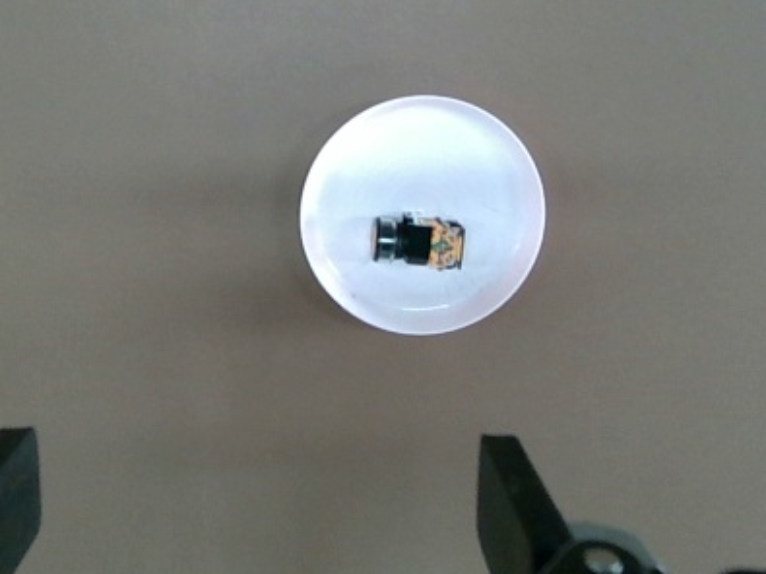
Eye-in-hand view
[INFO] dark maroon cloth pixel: dark maroon cloth not found
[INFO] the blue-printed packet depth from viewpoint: no blue-printed packet in view
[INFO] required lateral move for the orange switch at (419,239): right
